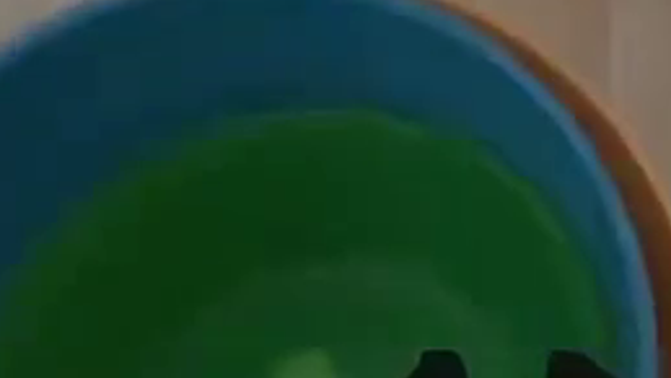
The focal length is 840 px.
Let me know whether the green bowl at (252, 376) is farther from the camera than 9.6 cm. Yes.
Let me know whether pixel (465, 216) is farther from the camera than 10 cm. Yes.
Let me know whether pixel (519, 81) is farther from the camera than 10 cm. Yes.
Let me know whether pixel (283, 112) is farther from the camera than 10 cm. Yes.
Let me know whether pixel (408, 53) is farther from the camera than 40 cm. No.
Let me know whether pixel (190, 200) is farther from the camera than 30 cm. No.
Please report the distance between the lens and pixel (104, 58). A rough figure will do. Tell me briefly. Close to 18 cm.
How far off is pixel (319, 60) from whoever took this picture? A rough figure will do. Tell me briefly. 19 cm or so.
